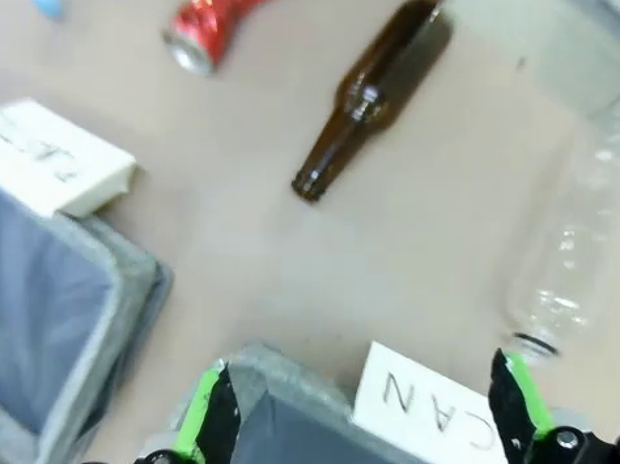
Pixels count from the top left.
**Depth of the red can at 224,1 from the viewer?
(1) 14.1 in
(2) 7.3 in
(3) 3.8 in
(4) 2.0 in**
(1) 14.1 in

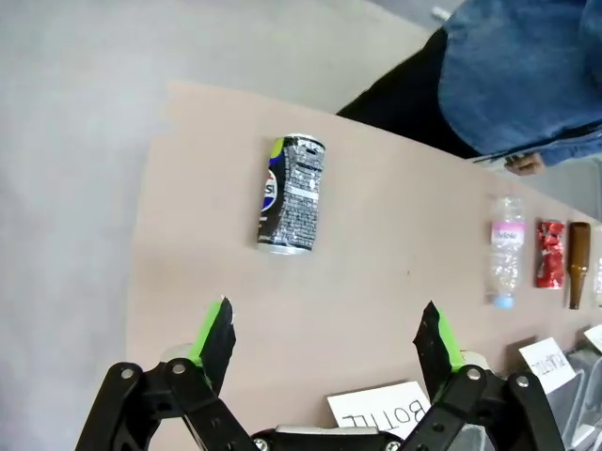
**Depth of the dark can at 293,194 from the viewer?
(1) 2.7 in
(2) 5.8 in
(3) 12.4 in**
(3) 12.4 in

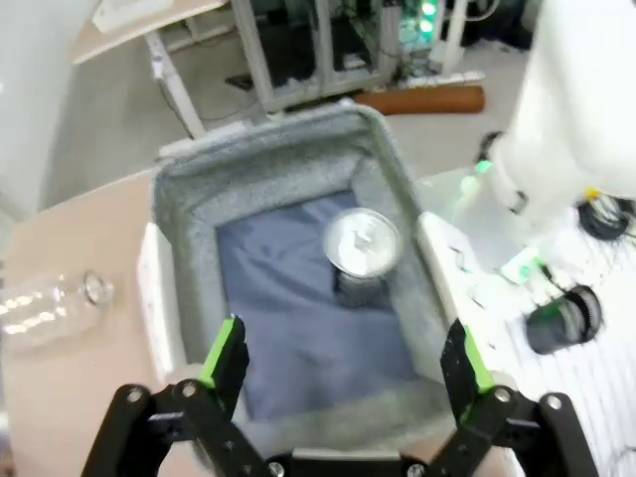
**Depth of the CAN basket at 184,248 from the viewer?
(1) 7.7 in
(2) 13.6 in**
(2) 13.6 in

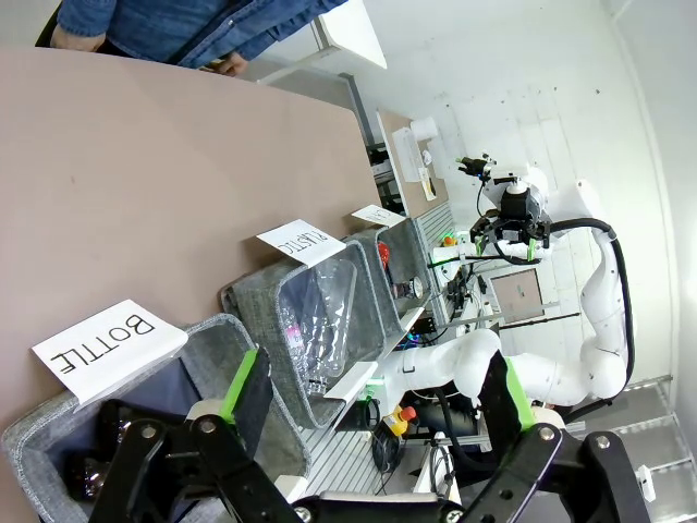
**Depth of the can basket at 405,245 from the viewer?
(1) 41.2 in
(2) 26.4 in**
(1) 41.2 in

